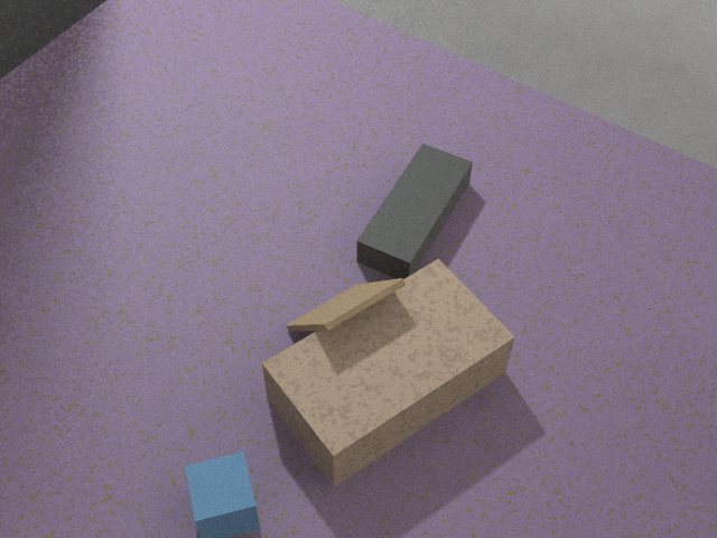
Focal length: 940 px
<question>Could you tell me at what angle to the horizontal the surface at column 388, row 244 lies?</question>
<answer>Approx. 0°.</answer>
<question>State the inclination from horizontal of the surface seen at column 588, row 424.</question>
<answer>Approx. 0°.</answer>
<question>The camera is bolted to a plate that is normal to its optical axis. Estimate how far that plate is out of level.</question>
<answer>Approx. 37°.</answer>
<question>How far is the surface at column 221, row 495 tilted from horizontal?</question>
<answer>Approx. 0°.</answer>
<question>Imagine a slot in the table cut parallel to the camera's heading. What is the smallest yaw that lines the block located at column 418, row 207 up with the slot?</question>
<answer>Approx. 27°.</answer>
